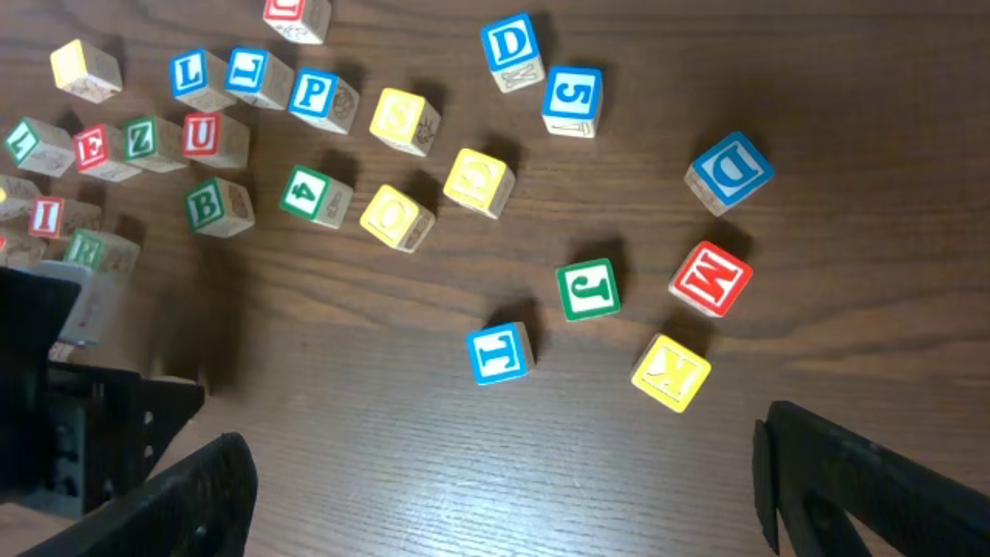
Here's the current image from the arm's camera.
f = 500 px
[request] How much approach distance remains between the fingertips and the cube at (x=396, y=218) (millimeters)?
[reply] 219
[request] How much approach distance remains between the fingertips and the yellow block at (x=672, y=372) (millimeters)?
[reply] 145
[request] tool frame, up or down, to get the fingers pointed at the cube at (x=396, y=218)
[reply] down
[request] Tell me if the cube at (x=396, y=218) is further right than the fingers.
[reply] no
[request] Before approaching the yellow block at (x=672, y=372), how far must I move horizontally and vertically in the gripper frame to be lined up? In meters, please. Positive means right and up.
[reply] 0.094, -0.082
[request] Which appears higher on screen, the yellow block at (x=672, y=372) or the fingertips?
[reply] the yellow block at (x=672, y=372)
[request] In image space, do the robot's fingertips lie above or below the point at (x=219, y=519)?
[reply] above
